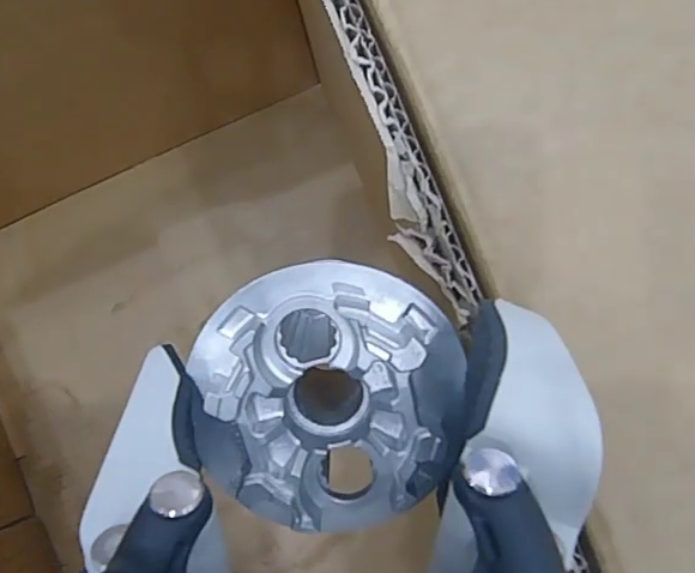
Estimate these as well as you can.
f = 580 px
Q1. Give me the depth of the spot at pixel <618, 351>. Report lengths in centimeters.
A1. about 11.6 centimeters

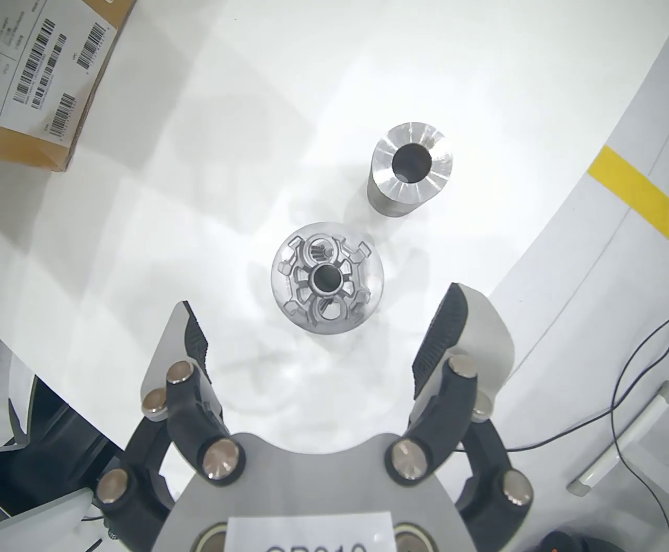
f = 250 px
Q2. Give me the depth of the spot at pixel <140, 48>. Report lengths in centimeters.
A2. about 18.0 centimeters

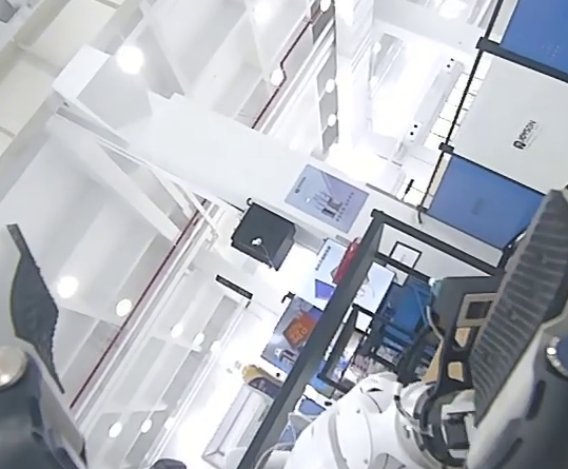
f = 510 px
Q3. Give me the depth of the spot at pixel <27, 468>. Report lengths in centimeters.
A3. about 7.2 centimeters

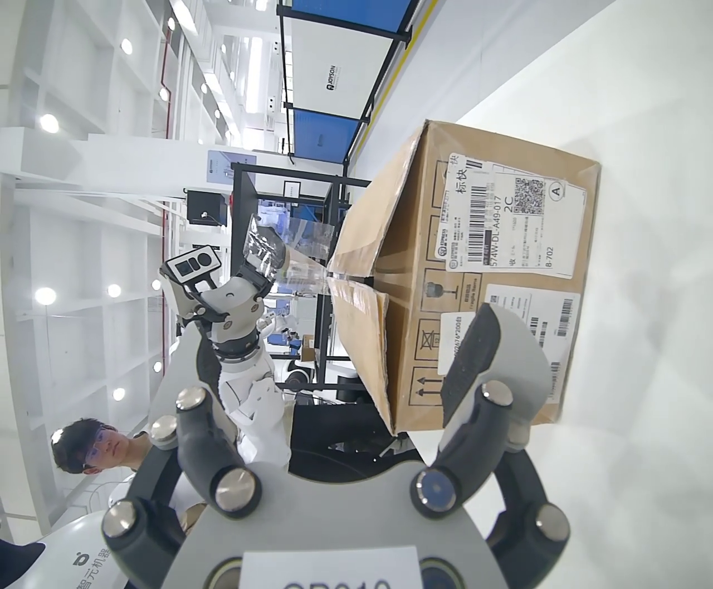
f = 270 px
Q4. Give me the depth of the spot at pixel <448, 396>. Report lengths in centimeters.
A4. about 9.0 centimeters

